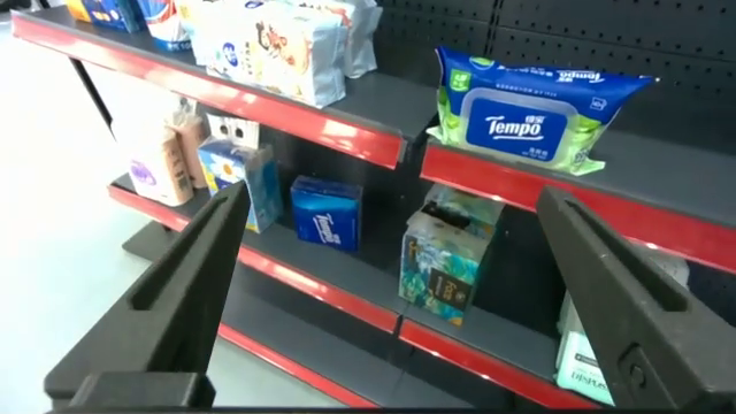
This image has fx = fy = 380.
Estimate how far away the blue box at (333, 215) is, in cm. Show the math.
Real size: about 15.9 cm
Opposite edges: (293, 208), (361, 220)
Apparent size = sqrt((361 - 293)^2 + (220 - 208)^2) = 69 px
Depth = focal length * real size / apparent size = 380 * 15.9 / 69 = 87.6 cm
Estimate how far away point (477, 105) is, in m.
0.412
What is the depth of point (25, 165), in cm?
164.2
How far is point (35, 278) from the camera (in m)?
1.500
